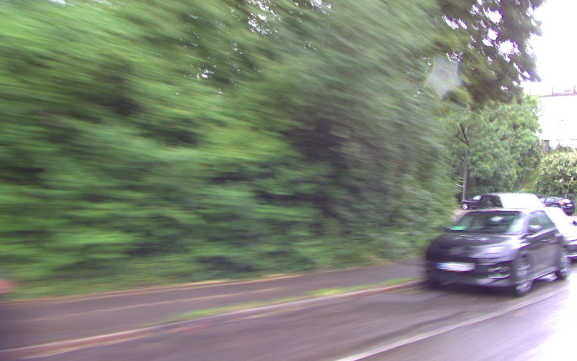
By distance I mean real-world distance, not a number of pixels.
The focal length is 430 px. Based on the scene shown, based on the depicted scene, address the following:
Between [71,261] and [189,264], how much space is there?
202 cm

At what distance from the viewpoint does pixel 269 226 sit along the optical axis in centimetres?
852

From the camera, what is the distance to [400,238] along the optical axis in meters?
11.7

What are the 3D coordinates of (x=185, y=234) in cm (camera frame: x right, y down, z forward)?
(-181, 90, 736)

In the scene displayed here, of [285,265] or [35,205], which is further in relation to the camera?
[285,265]

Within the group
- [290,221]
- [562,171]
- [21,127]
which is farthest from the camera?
[562,171]

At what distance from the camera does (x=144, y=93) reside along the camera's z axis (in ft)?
22.9

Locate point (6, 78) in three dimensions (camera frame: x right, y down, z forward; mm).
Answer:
(-4022, -1400, 5955)

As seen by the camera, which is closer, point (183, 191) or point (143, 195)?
point (143, 195)

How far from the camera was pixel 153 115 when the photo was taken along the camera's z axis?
23.4 feet

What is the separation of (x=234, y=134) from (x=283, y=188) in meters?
1.50

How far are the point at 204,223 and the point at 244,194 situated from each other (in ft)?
3.17

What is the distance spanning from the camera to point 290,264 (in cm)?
871

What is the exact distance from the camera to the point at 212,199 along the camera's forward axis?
7.36m

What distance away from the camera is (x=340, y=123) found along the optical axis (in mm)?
8687

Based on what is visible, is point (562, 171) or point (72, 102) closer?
point (72, 102)

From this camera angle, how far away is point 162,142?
763 cm

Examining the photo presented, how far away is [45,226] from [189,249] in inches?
90.7

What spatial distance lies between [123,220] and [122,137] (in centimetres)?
126

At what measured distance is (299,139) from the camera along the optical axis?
29.7ft

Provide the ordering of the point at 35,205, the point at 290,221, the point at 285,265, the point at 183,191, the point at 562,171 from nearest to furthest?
the point at 35,205, the point at 183,191, the point at 285,265, the point at 290,221, the point at 562,171

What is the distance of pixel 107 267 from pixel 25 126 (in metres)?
2.43

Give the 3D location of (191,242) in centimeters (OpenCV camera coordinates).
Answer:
(-169, 104, 730)
